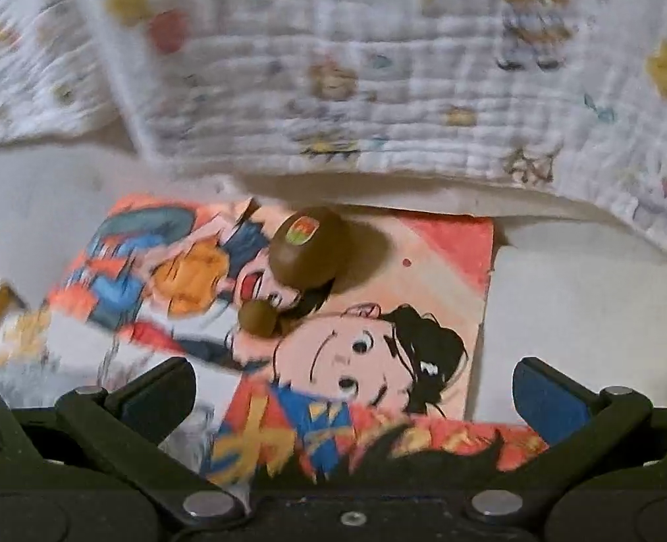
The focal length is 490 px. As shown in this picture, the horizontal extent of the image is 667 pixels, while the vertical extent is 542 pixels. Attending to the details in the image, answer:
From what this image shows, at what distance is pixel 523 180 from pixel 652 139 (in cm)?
8.6

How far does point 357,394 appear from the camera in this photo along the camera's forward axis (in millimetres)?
290

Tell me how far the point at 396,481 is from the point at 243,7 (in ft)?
0.899

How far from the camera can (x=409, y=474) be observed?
24.3 cm

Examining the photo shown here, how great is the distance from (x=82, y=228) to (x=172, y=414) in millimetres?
547

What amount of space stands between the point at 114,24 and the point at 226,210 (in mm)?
212

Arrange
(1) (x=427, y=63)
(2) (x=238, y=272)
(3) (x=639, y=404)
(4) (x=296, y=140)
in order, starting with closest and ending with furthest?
(3) (x=639, y=404) → (1) (x=427, y=63) → (4) (x=296, y=140) → (2) (x=238, y=272)

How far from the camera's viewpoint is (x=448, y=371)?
0.940 ft

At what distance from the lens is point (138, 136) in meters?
0.299

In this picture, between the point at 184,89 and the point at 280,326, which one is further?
the point at 280,326

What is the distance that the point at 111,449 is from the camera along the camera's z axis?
6.9cm

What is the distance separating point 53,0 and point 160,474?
0.374m

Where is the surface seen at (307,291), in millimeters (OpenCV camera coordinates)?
(-19, 15, 358)

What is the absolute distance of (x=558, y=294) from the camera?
1.009 feet

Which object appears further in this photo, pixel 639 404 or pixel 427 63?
pixel 427 63

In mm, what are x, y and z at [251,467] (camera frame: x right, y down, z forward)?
(-48, 113, 266)

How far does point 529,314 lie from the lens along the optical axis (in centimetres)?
30.3

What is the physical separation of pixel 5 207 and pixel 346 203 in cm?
56.7

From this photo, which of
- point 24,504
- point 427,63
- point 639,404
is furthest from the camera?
point 427,63

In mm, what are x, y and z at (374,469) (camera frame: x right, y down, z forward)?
(21, 108, 251)

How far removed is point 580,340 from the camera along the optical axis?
279 mm

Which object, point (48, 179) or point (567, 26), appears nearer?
point (567, 26)

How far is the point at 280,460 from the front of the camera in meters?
0.267
